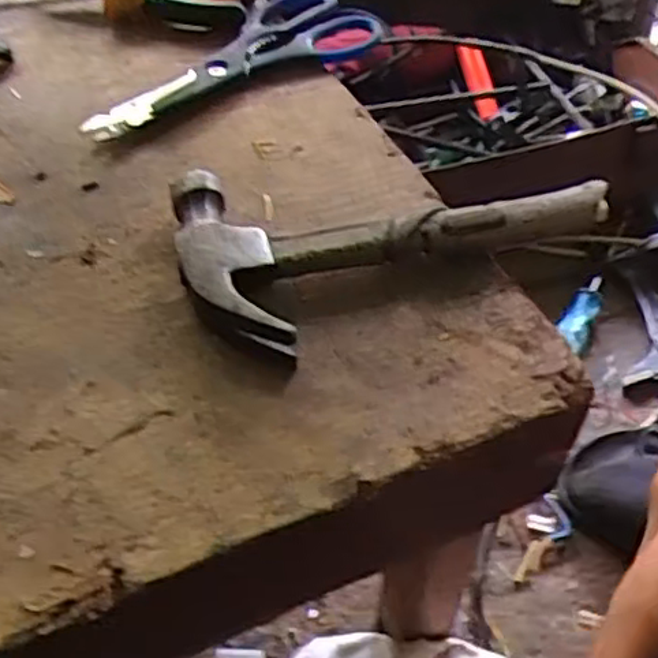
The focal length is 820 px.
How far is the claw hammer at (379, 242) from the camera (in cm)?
38.9
